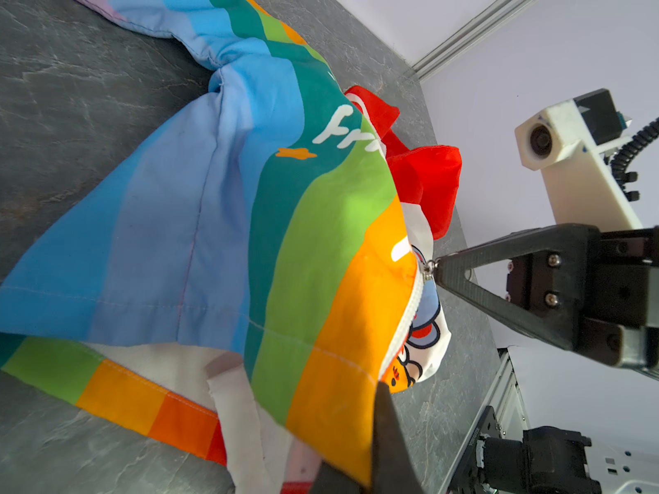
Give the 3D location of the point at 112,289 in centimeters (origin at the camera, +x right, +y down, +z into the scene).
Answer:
(-11.9, 2.2, 16.8)

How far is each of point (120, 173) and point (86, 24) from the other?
10.9 cm

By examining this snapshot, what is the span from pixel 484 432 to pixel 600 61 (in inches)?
27.59

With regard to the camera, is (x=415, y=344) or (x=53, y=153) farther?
(x=415, y=344)

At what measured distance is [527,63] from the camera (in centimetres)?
57.5

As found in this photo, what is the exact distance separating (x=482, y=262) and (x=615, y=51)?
2.227ft

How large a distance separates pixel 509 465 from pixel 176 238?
49.8cm

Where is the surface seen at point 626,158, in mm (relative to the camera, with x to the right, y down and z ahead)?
(182, -51, 150)

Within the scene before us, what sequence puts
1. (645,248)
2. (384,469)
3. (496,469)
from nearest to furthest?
1. (384,469)
2. (645,248)
3. (496,469)

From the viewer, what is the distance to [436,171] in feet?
1.460

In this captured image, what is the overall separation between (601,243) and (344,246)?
0.505ft

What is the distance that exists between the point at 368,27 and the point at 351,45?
0.155 metres

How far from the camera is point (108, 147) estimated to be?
195mm

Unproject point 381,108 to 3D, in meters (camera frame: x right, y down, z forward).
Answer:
(0.066, -0.161, 0.336)

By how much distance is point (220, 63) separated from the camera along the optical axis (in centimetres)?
23.1

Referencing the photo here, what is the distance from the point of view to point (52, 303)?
153 mm

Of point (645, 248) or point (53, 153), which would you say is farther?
point (53, 153)

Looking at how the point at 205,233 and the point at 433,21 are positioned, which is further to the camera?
the point at 433,21

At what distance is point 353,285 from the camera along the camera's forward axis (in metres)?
0.088

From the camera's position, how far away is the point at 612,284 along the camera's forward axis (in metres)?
0.128

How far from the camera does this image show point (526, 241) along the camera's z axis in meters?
0.148

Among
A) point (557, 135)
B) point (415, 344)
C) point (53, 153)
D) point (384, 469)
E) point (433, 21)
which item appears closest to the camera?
point (384, 469)

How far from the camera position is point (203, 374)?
0.196 m
